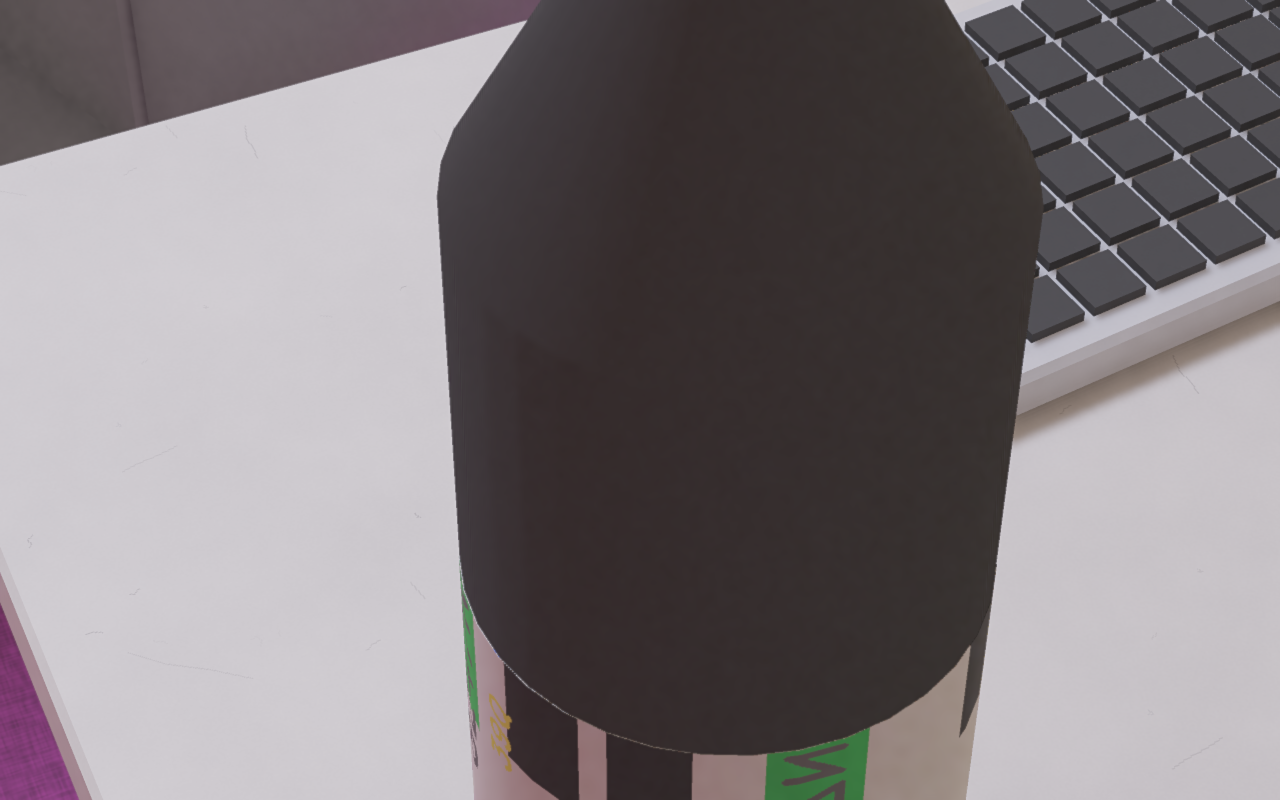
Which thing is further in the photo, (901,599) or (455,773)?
(455,773)

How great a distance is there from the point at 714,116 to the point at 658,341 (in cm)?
3.2

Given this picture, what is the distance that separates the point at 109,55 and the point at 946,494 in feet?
4.179

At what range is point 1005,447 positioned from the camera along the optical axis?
437 millimetres

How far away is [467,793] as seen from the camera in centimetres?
63.4

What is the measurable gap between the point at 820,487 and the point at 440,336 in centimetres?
34.0

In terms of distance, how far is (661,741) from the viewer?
44.5 centimetres

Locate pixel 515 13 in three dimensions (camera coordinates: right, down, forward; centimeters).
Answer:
(-6.1, -18.9, 141.6)

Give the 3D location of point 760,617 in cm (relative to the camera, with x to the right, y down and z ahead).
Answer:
(1.8, 3.2, 42.3)

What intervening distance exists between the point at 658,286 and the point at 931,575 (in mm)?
73

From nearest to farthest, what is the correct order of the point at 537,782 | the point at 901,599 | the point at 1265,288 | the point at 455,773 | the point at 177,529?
the point at 901,599, the point at 537,782, the point at 455,773, the point at 177,529, the point at 1265,288

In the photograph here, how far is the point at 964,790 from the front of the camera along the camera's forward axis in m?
0.500

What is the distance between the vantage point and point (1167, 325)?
723 millimetres

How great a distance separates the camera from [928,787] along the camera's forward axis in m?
0.475

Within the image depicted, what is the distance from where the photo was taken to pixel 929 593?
436 millimetres

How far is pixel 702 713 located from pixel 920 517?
1.86 inches

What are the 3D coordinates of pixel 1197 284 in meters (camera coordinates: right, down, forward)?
(0.140, -0.029, 0.729)

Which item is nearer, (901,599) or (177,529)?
(901,599)

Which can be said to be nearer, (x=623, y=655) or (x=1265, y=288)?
(x=623, y=655)

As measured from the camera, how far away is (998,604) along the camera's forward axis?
0.672 m

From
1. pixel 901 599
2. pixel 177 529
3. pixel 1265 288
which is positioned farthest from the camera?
pixel 1265 288

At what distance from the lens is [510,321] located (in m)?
0.401

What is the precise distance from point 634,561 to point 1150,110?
1.303 feet
